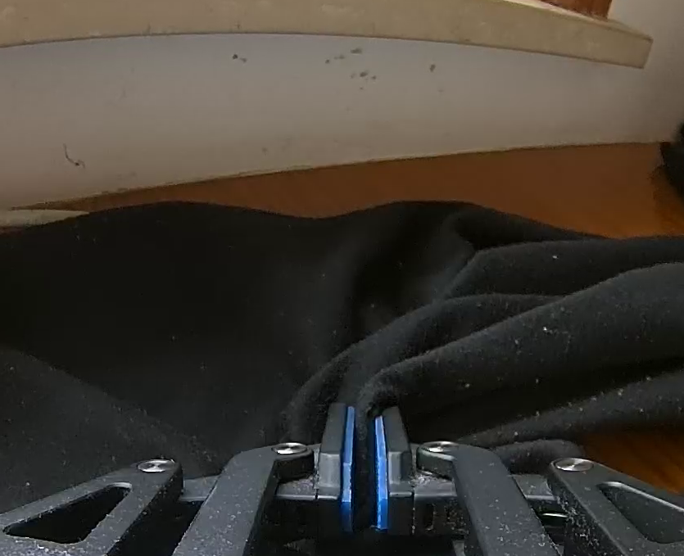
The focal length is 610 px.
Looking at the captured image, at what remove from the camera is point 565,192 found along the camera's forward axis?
39.5 cm

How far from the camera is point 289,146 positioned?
320mm

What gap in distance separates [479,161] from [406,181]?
7.8 centimetres

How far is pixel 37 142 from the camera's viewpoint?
0.24 metres

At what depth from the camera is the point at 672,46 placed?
508 mm

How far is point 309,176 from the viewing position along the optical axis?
1.080 ft

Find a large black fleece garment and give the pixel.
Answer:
(41, 336)

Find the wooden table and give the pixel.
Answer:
(516, 185)

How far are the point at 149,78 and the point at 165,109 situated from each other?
18 millimetres

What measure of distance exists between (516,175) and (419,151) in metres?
0.07

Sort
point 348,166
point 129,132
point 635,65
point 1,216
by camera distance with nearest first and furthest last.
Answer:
point 1,216
point 129,132
point 348,166
point 635,65

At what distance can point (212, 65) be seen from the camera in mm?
266

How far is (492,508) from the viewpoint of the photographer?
0.07 m

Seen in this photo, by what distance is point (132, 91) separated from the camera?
25.0 cm

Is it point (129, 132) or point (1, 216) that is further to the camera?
point (129, 132)

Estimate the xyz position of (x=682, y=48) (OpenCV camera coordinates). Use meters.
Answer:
(0.343, -0.232, 0.525)

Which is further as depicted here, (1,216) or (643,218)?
(643,218)

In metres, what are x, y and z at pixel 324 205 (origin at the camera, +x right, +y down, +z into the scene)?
(-0.009, -0.036, 0.307)

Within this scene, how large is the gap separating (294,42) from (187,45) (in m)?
0.06
